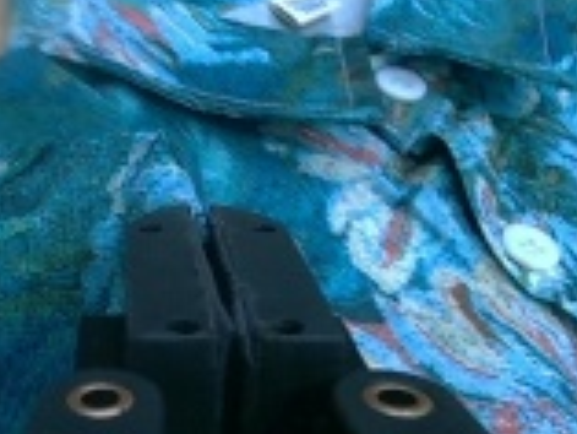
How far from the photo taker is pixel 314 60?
0.653 ft

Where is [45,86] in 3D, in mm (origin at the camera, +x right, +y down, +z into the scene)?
(-51, -27, 161)

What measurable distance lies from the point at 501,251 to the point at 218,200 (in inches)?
2.42

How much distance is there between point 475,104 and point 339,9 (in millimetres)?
45

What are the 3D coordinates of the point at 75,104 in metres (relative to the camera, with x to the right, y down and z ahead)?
(-0.045, -0.024, 0.163)

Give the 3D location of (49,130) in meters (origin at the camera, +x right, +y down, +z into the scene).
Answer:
(-0.050, -0.018, 0.161)

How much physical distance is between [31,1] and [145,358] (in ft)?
0.417

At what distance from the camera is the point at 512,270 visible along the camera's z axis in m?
0.181

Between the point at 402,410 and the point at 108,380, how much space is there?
2.7 centimetres

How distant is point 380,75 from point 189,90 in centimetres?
5.2

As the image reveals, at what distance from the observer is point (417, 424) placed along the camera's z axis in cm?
7.2

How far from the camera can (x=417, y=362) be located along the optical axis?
0.163 meters

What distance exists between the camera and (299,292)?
8.8 cm

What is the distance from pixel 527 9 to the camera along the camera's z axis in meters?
0.232

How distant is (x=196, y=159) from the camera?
0.175 m

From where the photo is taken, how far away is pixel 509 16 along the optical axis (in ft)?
0.748

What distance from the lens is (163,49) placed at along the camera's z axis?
0.618 ft
